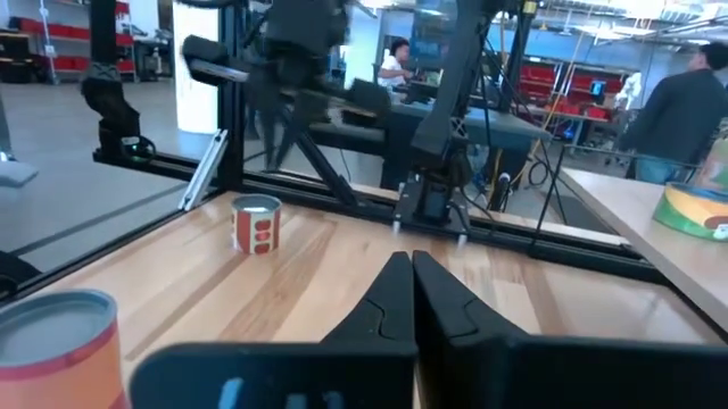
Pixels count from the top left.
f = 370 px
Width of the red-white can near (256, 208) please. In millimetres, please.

56 mm

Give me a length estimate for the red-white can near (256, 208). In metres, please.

0.081 m

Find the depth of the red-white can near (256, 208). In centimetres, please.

47.8 cm

